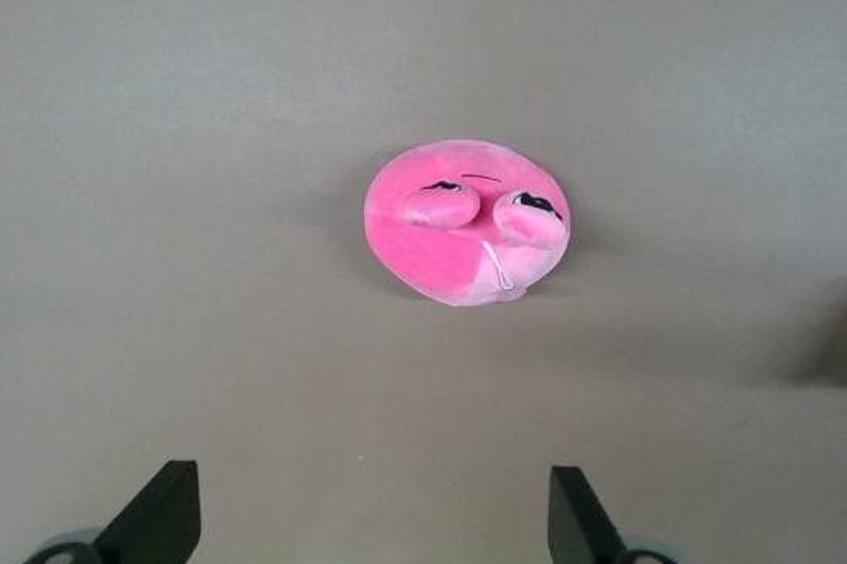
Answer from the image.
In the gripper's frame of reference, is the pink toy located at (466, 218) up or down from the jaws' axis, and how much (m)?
Move the gripper 0.082 m up.
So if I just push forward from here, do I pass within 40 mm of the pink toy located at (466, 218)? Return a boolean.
False
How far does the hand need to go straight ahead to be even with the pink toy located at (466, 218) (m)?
I'd say 0.289 m.
